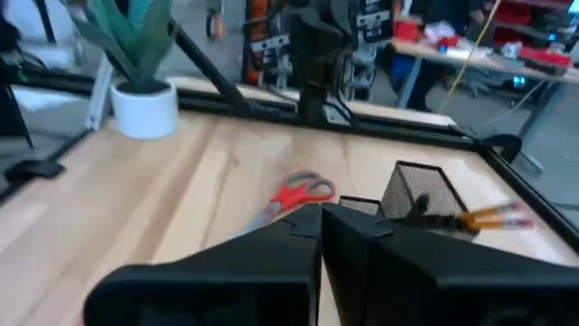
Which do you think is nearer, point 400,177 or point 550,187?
point 400,177

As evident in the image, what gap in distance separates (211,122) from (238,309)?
21.35 inches

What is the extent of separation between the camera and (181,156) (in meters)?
0.45

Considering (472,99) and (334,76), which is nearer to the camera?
(334,76)

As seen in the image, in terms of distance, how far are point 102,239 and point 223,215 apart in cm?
12.9

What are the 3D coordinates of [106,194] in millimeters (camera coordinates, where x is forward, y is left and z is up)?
(363, 230, -38)

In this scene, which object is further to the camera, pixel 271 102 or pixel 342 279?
pixel 271 102

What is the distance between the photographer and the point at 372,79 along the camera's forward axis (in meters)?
2.09

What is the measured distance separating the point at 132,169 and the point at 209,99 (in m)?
0.24

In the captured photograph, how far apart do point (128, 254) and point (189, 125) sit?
0.936 feet

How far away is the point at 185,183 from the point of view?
1.319ft

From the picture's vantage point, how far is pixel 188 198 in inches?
14.88

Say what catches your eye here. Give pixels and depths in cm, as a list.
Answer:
- scissors [298, 192]: 40.0 cm
- organizer [403, 192]: 30.8 cm

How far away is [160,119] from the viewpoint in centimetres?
47.2

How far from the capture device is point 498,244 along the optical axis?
0.39 meters

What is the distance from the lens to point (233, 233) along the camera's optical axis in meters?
0.34

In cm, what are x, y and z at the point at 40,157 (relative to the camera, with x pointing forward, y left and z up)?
(39.8, 34.3, 0.9)

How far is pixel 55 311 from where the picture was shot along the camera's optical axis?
244 mm
